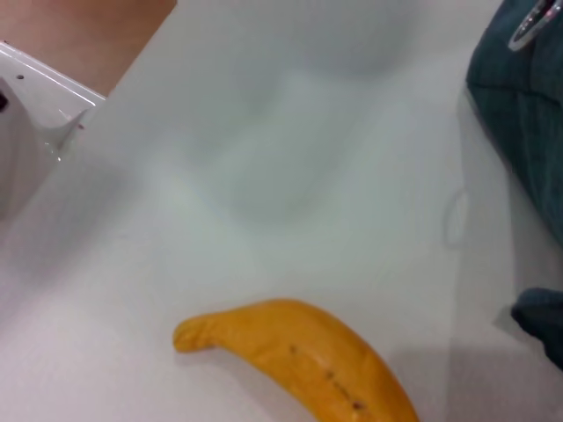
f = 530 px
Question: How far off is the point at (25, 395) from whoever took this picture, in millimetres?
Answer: Approx. 238 millimetres

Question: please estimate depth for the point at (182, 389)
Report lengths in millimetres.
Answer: Approx. 241 millimetres

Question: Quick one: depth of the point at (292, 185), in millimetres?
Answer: Approx. 273 millimetres

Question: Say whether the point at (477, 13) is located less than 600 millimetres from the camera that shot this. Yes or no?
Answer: Yes

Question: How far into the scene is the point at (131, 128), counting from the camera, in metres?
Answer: Approx. 0.276 metres

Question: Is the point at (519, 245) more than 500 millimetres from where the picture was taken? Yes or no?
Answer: No

